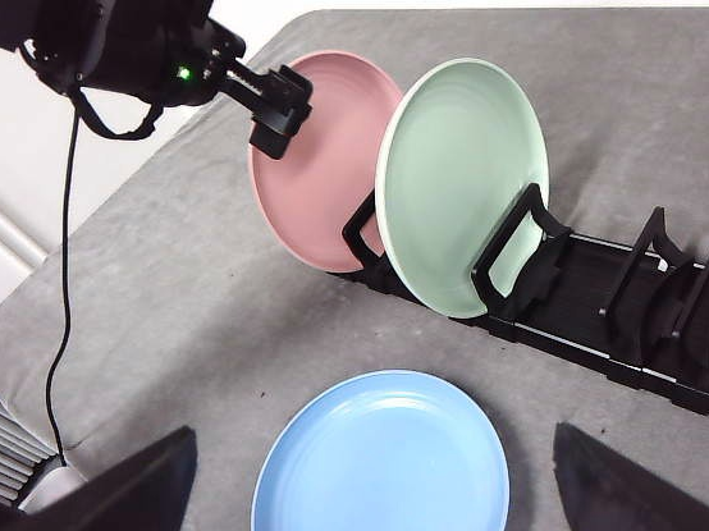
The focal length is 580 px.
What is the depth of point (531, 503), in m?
0.41
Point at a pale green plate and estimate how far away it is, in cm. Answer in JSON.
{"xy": [462, 146], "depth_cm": 46.6}
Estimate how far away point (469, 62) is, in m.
0.43
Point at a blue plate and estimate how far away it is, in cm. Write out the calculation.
Pixel: (383, 493)
Opposite edges: (255, 492), (508, 492)
Span in the image = 508 − 255 = 253 px
Real span ≈ 19.1 cm
Distance from the camera = focal length × real span ÷ span in the image = 580 × 19.1 ÷ 253 = 43.8 cm
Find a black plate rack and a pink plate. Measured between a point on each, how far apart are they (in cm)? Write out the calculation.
Black plate rack: at (653, 335), depth ≈ 42.6 cm
Pink plate: at (309, 192), depth ≈ 54.7 cm
Offset across the image ≈ 29.7 cm
Depth offset = 54.7 − 42.6 = 12.1 cm
Straight-line distance = √(offset across the image² + depth offset²) = √(29.7² + 12.1²) = 32.1 cm
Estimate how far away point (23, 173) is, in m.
1.38
